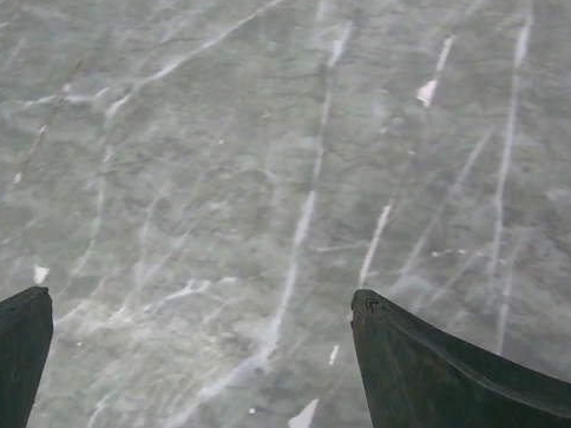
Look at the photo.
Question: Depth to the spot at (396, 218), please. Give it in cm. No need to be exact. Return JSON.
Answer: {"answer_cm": 29}

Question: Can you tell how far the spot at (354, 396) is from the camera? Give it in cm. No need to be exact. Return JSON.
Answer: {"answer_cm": 26}

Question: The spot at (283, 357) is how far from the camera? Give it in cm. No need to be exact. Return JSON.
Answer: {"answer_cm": 27}

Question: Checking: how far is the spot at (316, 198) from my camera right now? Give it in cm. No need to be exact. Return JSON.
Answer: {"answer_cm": 29}

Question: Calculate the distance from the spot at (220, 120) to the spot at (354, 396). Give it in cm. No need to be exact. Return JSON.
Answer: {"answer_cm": 18}

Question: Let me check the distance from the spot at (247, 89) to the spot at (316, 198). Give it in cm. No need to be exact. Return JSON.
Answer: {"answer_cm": 8}

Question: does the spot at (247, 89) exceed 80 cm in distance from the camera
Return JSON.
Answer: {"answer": false}

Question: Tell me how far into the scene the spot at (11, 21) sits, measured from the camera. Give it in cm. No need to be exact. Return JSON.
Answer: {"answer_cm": 35}

